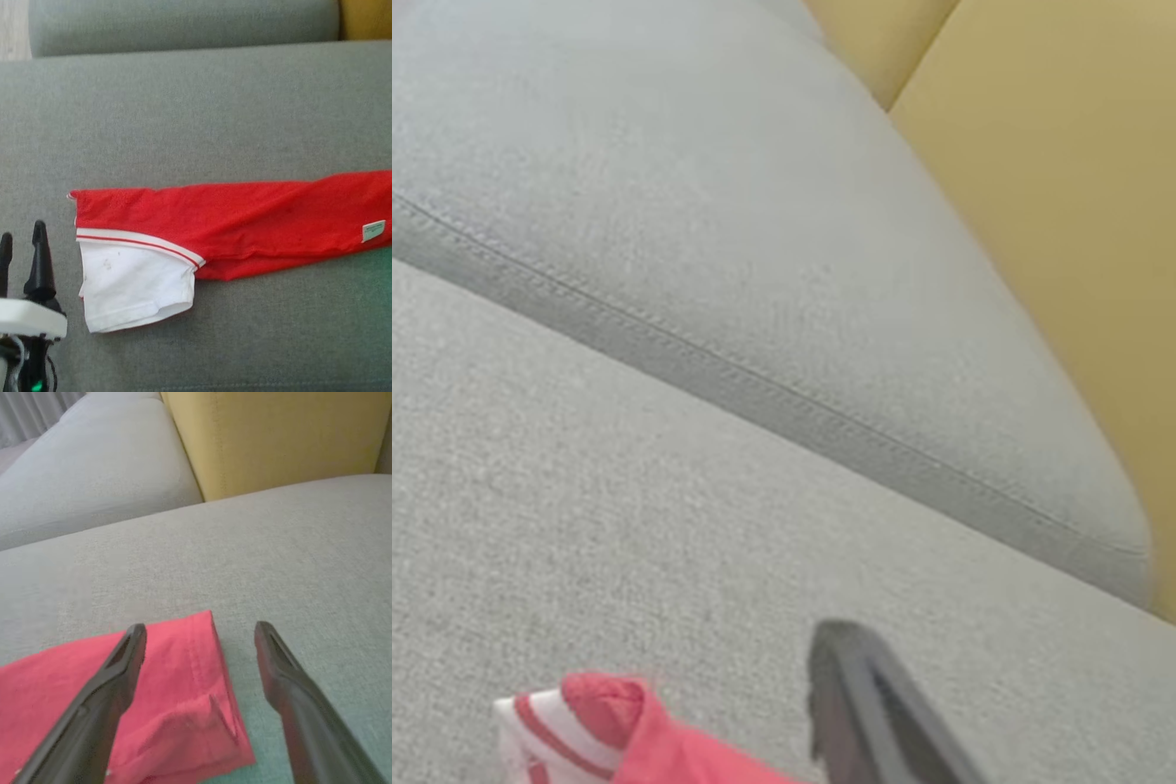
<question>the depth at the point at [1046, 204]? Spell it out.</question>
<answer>One hundred seventeen centimetres</answer>
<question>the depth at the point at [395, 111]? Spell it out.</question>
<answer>Sixty-two centimetres</answer>
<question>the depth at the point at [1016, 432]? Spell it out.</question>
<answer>Seventy-one centimetres</answer>
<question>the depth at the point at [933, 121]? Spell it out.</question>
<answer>One hundred fifty-one centimetres</answer>
